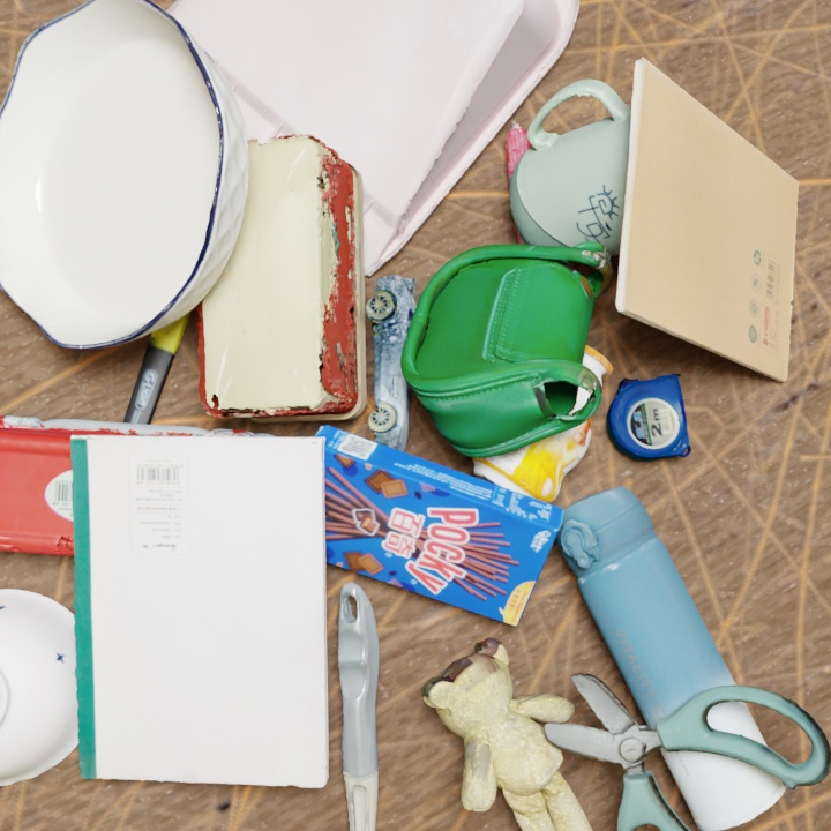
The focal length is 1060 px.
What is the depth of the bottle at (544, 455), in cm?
68.2
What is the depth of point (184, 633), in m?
0.619
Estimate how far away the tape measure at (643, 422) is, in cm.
71.1
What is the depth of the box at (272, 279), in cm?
64.8
